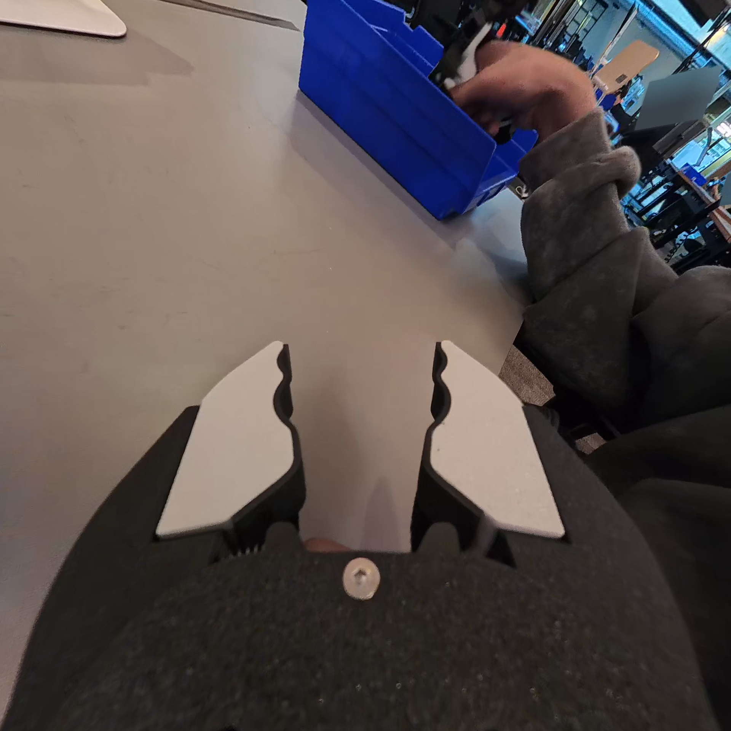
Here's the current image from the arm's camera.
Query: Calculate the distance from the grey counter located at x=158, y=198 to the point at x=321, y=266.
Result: Looks like 12.6cm.
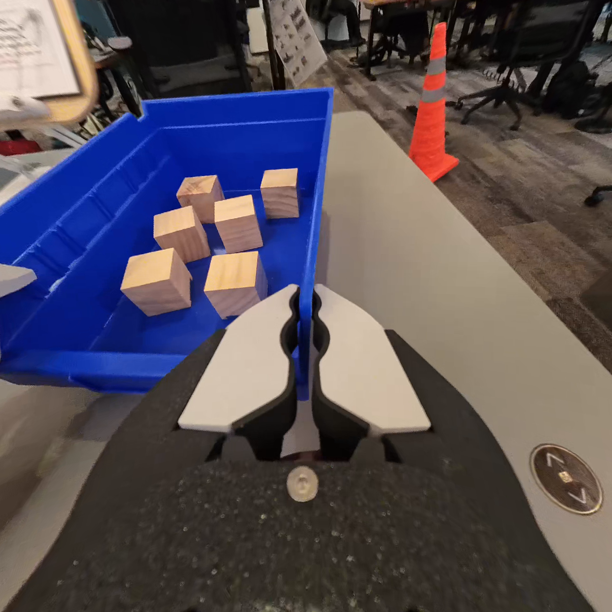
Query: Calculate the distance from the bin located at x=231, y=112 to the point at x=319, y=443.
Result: Looks like 33.8cm.
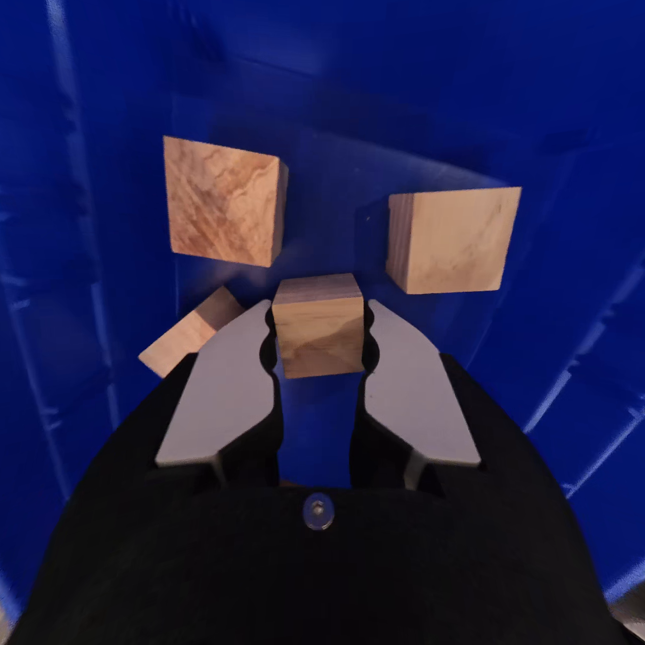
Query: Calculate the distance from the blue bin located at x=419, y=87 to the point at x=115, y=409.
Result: Looks like 18.8cm.
